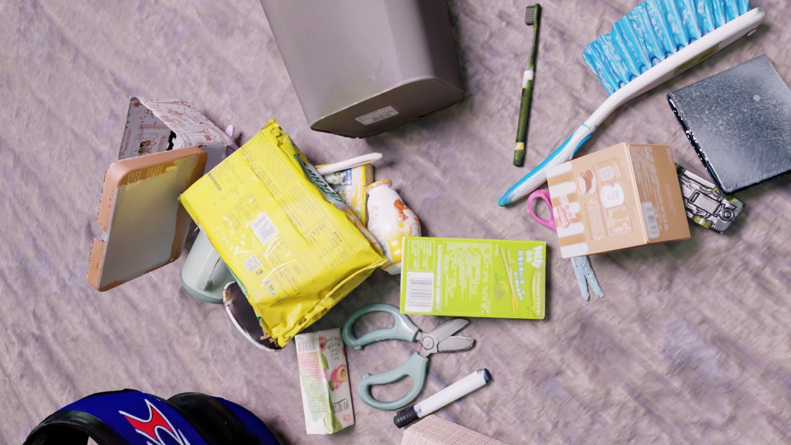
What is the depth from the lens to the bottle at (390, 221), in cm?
67.2
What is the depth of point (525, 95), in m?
0.638
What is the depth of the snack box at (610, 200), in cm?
55.1
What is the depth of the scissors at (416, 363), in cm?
68.0
